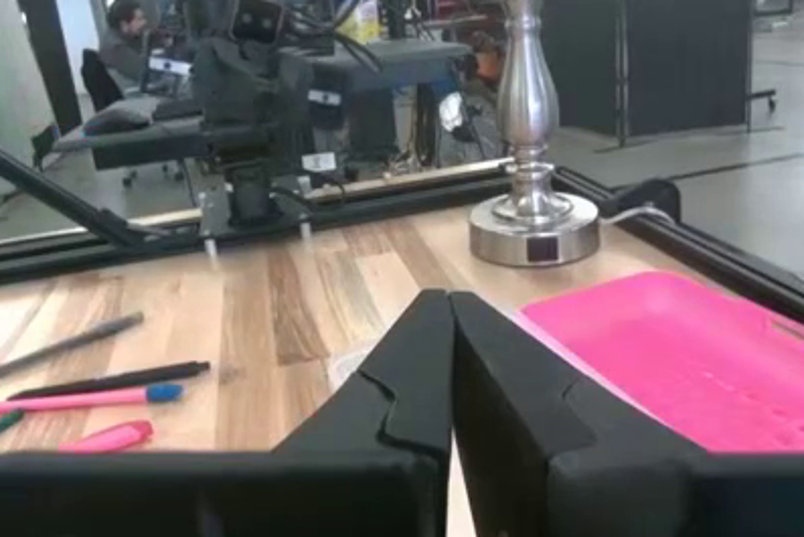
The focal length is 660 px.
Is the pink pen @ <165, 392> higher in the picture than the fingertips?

No.

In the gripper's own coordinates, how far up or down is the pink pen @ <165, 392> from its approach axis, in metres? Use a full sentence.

For the arm to point straight at the pink pen @ <165, 392>, its up/down shift in the tool frame is 0.227 m down.

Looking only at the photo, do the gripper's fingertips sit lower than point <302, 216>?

Yes.

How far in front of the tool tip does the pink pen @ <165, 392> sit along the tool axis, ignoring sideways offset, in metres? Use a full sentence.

Along the gripper's pointing direction, the pink pen @ <165, 392> lies ahead of the fingertips by 0.287 m.

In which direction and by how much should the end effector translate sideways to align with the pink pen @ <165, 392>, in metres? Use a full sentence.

Compared with the fingertips, the pink pen @ <165, 392> sits off to the side by 0.164 m left.

